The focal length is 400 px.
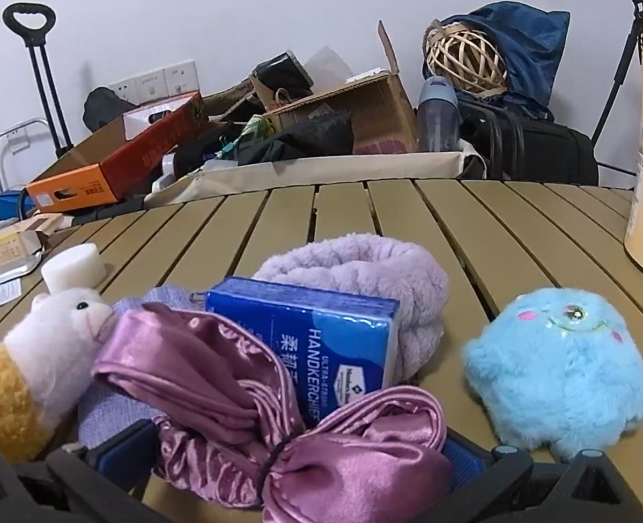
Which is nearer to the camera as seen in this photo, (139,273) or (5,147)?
(139,273)

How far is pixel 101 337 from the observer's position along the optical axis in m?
0.177

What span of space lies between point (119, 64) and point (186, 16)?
0.753 feet

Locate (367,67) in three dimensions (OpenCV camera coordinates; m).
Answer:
(0.121, -0.499, 0.928)

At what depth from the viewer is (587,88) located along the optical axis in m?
0.883

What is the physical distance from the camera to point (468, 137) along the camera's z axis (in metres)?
0.593

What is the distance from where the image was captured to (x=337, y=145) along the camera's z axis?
0.543m

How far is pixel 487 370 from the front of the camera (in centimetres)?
14.8

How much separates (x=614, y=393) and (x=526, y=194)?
1.168ft

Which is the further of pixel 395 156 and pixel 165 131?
pixel 165 131

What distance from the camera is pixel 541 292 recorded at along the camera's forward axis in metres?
0.168

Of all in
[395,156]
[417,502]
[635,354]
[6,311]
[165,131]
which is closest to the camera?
[417,502]

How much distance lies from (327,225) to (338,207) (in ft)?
0.158

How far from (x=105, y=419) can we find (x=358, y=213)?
11.64 inches

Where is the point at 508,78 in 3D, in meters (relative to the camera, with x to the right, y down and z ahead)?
(0.419, -0.427, 0.762)

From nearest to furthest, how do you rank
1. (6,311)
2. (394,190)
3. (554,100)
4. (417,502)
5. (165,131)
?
(417,502), (6,311), (394,190), (165,131), (554,100)

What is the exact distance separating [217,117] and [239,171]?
1.301 feet

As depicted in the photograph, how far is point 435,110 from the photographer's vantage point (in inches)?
23.86

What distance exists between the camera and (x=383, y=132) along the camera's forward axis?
621mm

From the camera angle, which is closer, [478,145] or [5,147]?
[478,145]

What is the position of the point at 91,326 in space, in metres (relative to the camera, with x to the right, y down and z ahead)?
(-0.115, 0.029, 0.174)

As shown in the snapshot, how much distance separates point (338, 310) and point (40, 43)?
3.294ft

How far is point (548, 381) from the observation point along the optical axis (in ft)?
0.434
